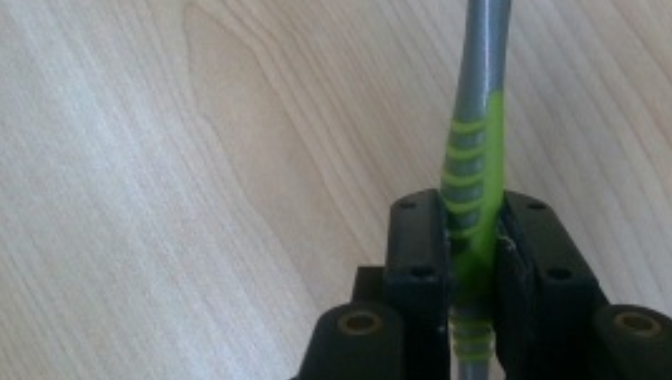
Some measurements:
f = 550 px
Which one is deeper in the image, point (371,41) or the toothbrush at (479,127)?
point (371,41)

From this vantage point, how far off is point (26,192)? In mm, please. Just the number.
174

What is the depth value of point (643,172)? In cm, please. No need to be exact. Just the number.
16

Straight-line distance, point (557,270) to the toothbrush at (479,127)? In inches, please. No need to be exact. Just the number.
1

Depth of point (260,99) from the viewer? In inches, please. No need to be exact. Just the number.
7

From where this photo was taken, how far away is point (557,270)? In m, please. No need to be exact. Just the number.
0.07

